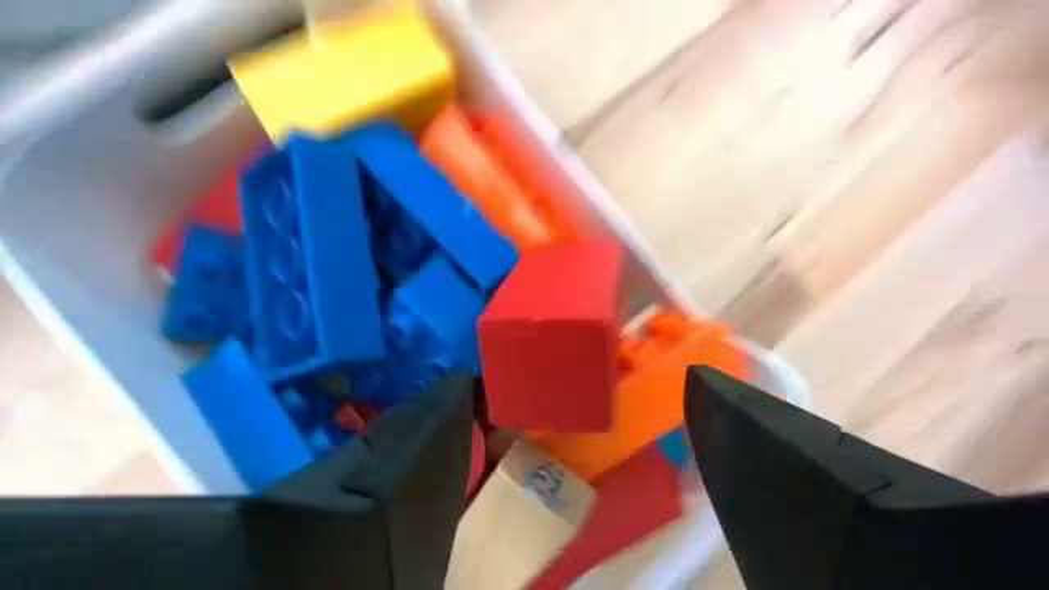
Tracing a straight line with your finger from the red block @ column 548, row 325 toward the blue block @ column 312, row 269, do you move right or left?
left

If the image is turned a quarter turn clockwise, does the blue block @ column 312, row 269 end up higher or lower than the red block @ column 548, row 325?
higher

